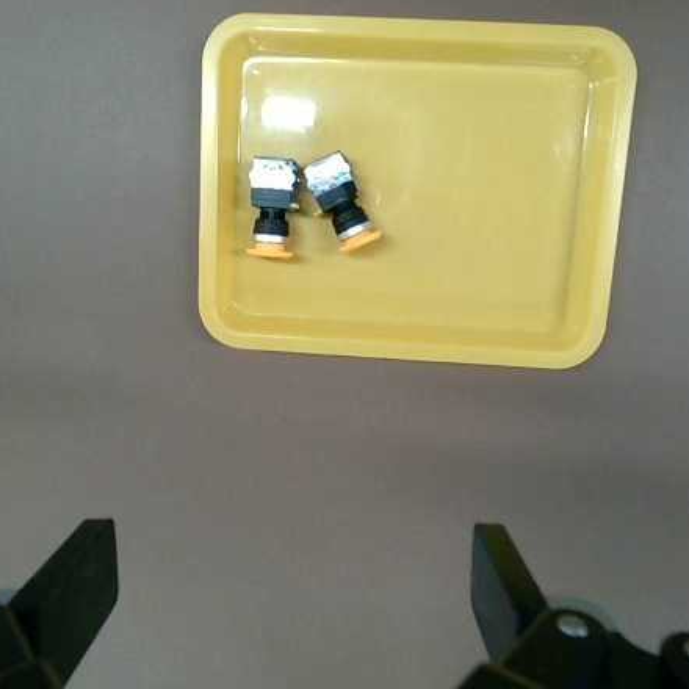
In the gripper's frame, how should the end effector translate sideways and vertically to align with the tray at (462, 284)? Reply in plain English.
The in-plane displacement from the gripper axis to the tray at (462, 284) amounts to 118 mm to the right and 45 mm up.

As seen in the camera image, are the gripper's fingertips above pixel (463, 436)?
No.

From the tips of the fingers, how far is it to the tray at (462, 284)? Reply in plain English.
The straight-line distance between the gripper tips and the tray at (462, 284) is 383 mm.

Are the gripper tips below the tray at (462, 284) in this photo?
Yes.

